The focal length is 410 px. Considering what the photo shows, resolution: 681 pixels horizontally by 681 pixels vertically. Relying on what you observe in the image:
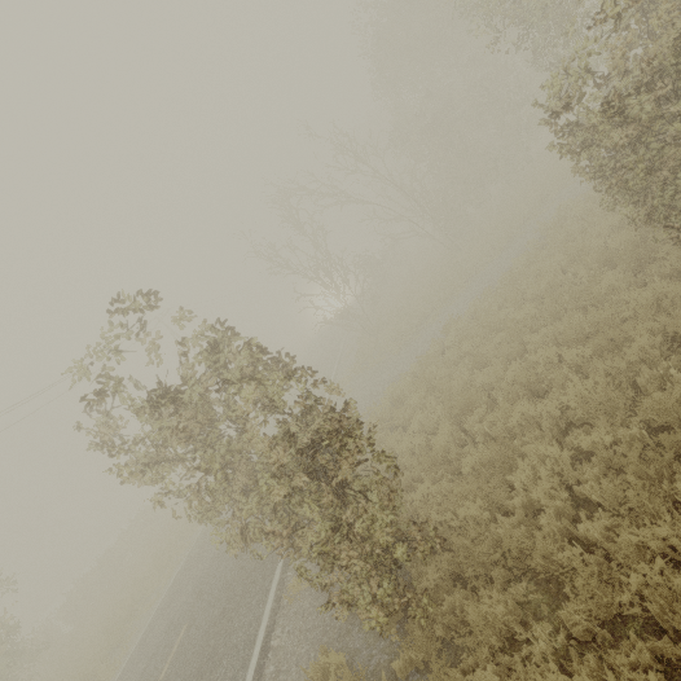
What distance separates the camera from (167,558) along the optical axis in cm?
1856

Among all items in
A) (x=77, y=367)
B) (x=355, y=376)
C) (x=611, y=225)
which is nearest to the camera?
(x=77, y=367)

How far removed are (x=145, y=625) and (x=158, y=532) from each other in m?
12.0

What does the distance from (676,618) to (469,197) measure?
25909mm

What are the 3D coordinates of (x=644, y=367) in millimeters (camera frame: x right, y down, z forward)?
(4472, 411, 6212)

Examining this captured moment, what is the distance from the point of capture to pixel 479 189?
26.5m

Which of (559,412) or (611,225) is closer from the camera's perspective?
(559,412)

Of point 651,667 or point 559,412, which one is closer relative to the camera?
point 651,667

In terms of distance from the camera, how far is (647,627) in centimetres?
400

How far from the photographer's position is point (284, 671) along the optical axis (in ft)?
22.7

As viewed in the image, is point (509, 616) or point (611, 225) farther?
point (611, 225)

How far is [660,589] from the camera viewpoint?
3851 mm

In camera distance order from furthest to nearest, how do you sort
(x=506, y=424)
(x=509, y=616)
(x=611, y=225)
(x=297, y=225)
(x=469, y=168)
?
1. (x=469, y=168)
2. (x=297, y=225)
3. (x=611, y=225)
4. (x=506, y=424)
5. (x=509, y=616)

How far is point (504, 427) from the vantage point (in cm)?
759

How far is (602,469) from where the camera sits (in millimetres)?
5720

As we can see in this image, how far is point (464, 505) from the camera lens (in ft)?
22.1

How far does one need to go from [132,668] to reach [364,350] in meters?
14.4

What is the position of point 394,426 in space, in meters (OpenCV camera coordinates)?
(1.54, 2.51, 11.85)

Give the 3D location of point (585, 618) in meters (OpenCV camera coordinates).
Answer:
(2.46, 2.79, 4.04)

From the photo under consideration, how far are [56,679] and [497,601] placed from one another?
21069 mm
